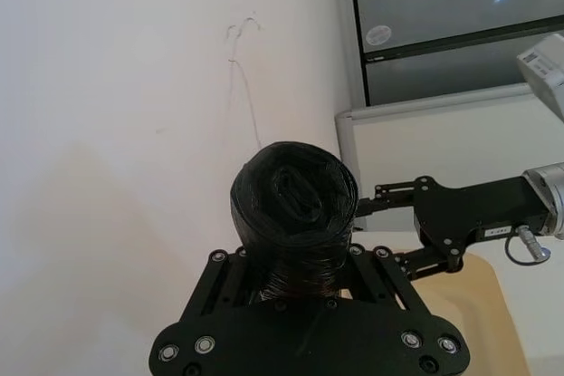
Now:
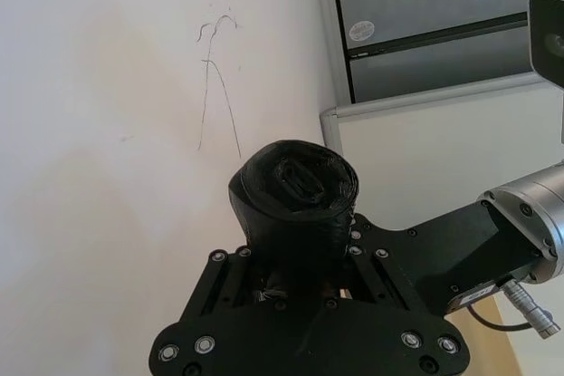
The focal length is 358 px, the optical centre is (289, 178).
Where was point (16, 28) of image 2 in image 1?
[74, 27]
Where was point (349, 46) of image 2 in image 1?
[366, 50]
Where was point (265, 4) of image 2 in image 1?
[286, 8]
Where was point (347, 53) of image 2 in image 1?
[363, 57]
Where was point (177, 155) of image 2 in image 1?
[203, 148]
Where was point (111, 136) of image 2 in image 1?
[147, 127]
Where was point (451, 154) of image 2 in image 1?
[464, 159]
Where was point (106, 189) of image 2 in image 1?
[141, 176]
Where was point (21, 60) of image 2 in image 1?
[76, 55]
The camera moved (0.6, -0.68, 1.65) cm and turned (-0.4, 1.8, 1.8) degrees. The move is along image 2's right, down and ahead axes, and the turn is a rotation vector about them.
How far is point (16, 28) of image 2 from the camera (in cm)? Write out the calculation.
Same point in image 1: (74, 27)
Lens distortion: small
Without the rotation = (74, 27) rotated by (0.4, -1.8, -1.8) degrees = (53, 28)
Parallax in x = 53 - 16 = 37 px
Pixels from centre = 53 - 289 = -236 px
Depth = (focal length * move right - pixels from centre * move ahead) / parallax = (358 * 0.6 - (-236) * 1.65) / 37 = (214.8 - (-389.4)) / 37 = 604.2 / 37 = 16.3 cm
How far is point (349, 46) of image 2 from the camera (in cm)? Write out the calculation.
Same point in image 1: (366, 50)
Lens distortion: small
Without the rotation = (366, 50) rotated by (0.4, -1.8, -1.8) degrees = (350, 46)
Parallax in x = 350 - 349 = 1 px, too small to triangulate
Estimated depth ≈ 115.3 cm
